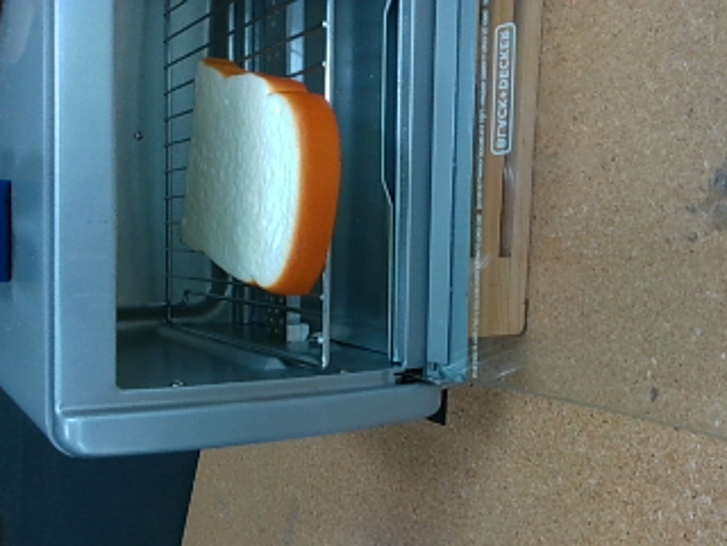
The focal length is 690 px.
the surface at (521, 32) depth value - 374 millimetres
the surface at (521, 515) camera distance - 405 millimetres
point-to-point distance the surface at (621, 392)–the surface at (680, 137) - 126 millimetres
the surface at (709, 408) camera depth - 314 millimetres
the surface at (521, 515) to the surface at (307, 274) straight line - 201 millimetres
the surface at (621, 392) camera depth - 349 millimetres
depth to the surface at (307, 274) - 319 millimetres
